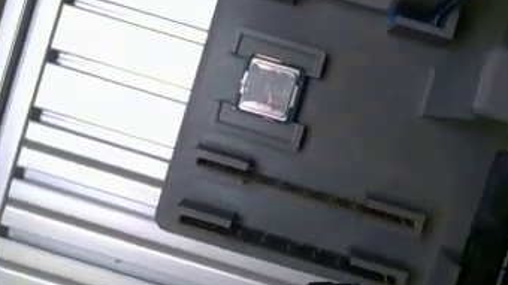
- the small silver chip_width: 34 millimeters
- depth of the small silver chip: 358 millimeters
